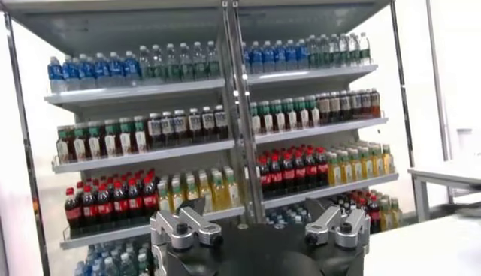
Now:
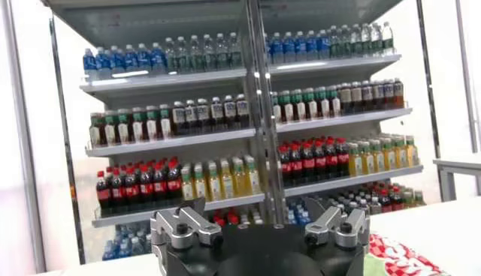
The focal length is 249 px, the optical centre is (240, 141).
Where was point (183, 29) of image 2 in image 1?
[158, 37]
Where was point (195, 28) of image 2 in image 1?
[170, 36]
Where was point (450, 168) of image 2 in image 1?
[423, 178]
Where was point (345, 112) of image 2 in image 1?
[324, 122]
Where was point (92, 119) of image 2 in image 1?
[59, 133]
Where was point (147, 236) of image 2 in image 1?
[122, 255]
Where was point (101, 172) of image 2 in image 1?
[71, 190]
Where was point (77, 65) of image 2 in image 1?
[43, 71]
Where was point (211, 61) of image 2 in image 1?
[188, 70]
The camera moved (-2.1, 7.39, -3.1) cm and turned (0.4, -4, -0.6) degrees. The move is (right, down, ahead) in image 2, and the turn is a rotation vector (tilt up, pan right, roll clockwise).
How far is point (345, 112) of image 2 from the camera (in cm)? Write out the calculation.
In image 1: (324, 122)
Lens distortion: small
With the camera's turn undone = (324, 122) rotated by (-0.4, 4, 0.6) degrees = (344, 124)
Disparity in y = 124 - 112 = 12 px
Pixels from centre = 124 - 141 = -17 px
Depth = (focal length × move down - pixels from centre × move ahead) / disparity = (249 × 7.39 - (-17) × (-3.1)) / 12 = (1840.11 - 52.7) / 12 = 1787.41 / 12 = 149.0 cm
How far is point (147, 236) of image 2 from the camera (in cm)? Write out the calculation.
In image 1: (122, 255)
Lens distortion: small
With the camera's turn undone = (122, 255) rotated by (-0.4, 4, 0.6) degrees = (141, 253)
Disparity in y = 253 - 236 = 17 px
Pixels from centre = 253 - 141 = 112 px
Depth = (focal length × move down - pixels from centre × move ahead) / disparity = (249 × 7.39 - 112 × (-3.1)) / 17 = (1840.11 - (-347.2)) / 17 = 2187.31 / 17 = 128.7 cm
